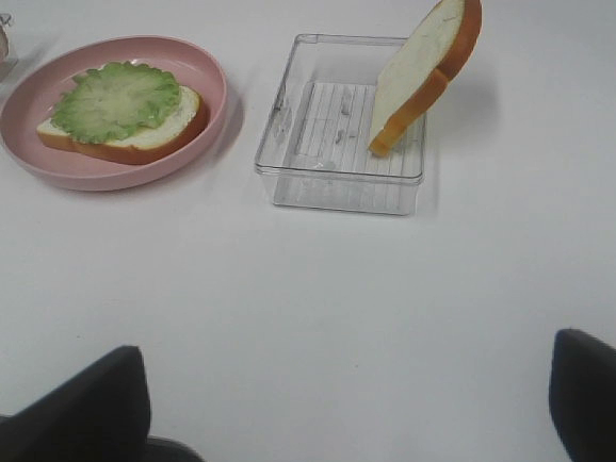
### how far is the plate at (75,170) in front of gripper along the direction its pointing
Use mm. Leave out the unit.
366

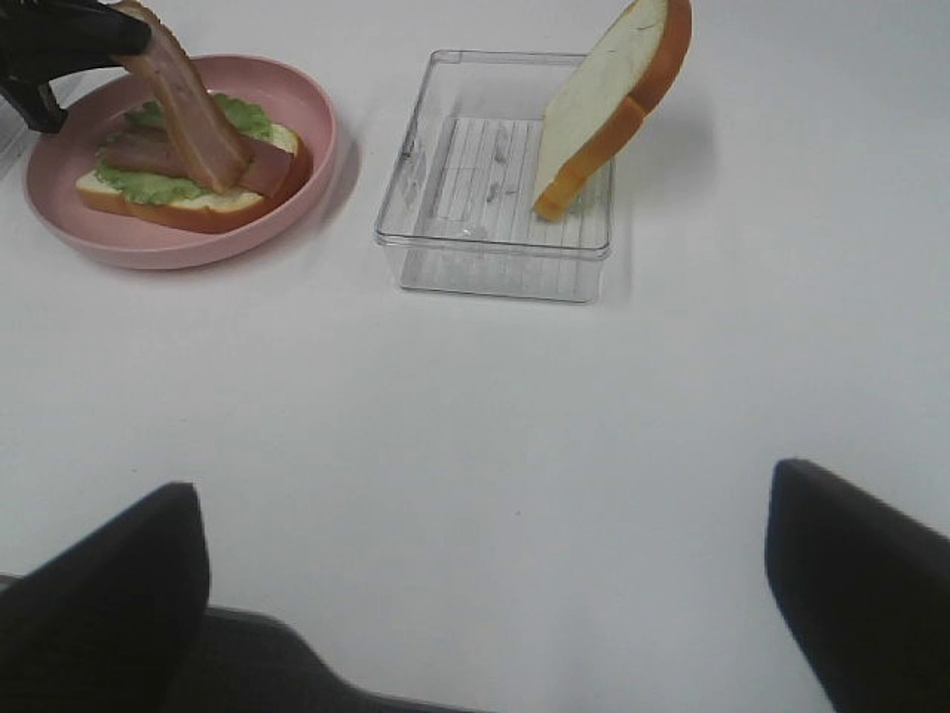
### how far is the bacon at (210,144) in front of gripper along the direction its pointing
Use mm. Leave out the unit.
379

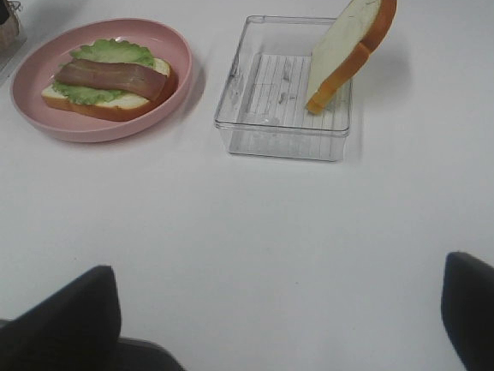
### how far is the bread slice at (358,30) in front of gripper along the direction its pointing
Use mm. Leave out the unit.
337

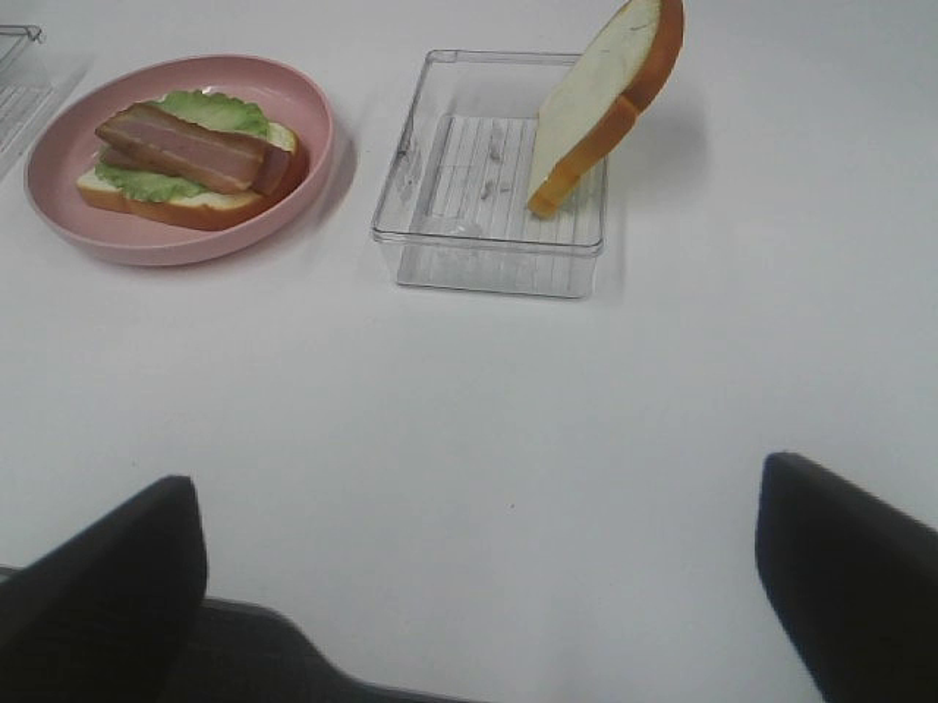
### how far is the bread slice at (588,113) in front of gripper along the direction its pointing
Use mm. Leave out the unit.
348

